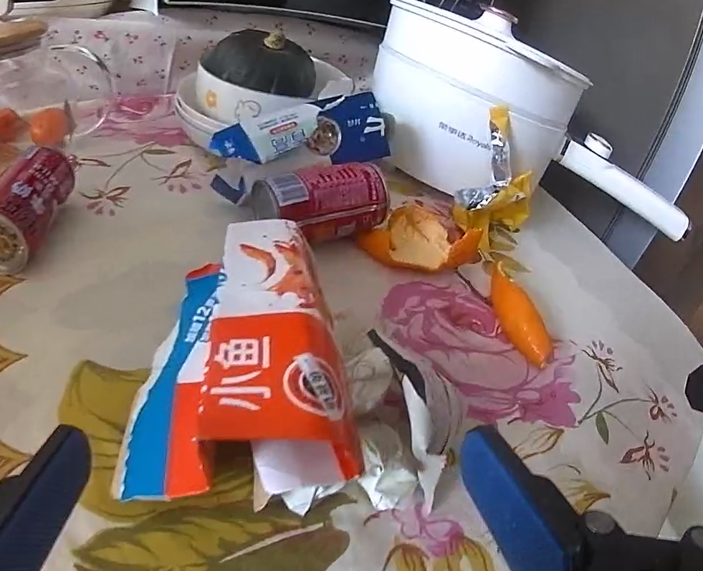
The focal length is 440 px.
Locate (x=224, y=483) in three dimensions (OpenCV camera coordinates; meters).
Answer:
(-0.052, 0.086, 0.170)

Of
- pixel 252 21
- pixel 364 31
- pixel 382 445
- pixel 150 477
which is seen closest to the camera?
pixel 150 477

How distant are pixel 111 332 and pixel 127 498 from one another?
0.327 ft

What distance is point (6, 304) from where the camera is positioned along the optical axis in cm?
19.3

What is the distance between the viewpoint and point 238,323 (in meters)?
0.15

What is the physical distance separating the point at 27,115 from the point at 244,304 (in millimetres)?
328

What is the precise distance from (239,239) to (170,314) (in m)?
0.07

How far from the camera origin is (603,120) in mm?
584

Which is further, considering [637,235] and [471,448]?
[637,235]

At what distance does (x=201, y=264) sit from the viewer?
0.27m

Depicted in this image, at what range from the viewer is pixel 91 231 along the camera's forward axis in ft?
0.85

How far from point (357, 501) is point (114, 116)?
42.6 centimetres

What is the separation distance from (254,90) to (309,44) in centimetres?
22.9

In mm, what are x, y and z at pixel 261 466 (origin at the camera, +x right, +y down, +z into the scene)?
(-30, 63, 143)

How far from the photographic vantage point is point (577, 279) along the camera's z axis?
1.346 ft

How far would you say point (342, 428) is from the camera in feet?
0.44

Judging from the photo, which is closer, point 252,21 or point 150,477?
point 150,477

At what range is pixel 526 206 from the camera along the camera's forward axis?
0.40m

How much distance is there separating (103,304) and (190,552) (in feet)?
0.48

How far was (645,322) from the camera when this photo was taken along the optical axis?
1.308 feet

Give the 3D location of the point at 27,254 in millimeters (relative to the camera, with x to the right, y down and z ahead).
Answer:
(-185, -20, 204)

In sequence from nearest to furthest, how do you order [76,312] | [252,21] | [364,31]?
[76,312] < [252,21] < [364,31]

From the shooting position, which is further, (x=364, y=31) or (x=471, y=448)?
(x=364, y=31)
